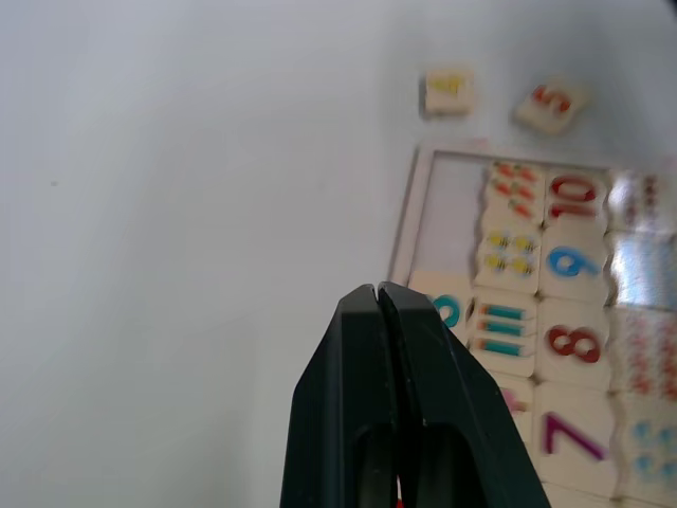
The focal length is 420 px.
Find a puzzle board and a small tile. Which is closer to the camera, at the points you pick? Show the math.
Puzzle board: at (542, 253), depth ≈ 18.7 cm
Small tile: at (572, 357), depth ≈ 16.5 cm
Comparison: 16.5 < 18.7
Closer to the camera: small tile
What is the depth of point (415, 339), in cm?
7.1
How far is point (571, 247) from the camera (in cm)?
18.7
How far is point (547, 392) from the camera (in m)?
0.160
